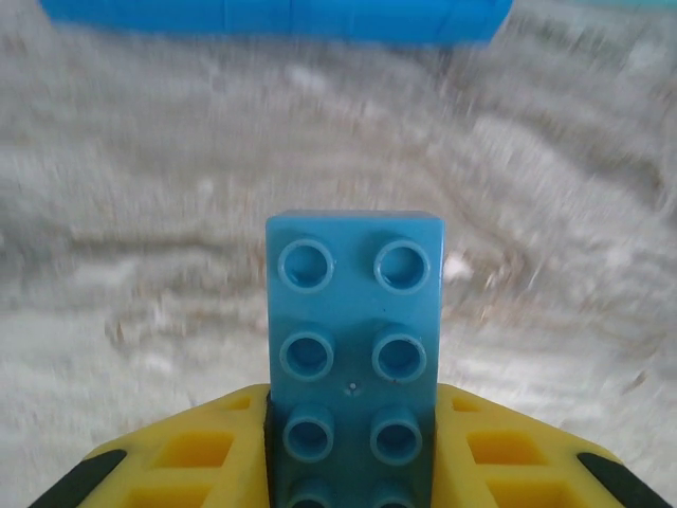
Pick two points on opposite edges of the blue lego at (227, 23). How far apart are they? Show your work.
Real size ≈ 28.8 cm
Endpoints: (80, 23), (500, 23)
Apparent size = 500 - 80 = 420 px
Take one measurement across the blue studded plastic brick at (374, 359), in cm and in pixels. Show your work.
Real size ≈ 3.1 cm
Endpoints: (270, 359), (437, 359)
Apparent size = 437 - 270 = 167 px
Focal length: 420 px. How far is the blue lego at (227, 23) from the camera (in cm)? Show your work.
Distance = focal length * real size / apparent size = 420 * 28.8 / 420 = 28.8 cm
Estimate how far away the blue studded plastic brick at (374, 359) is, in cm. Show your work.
Distance = focal length * real size / apparent size = 420 * 3.1 / 167 = 7.8 cm
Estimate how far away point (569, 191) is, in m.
0.322
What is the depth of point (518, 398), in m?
0.271
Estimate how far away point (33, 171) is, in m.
0.262
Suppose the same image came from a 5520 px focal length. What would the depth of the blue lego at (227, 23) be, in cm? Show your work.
Distance = focal length * real size / apparent size = 5520 * 28.8 / 420 = 378.5 cm
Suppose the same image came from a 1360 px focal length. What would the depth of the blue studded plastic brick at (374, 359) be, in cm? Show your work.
Distance = focal length * real size / apparent size = 1360 * 3.1 / 167 = 25.2 cm
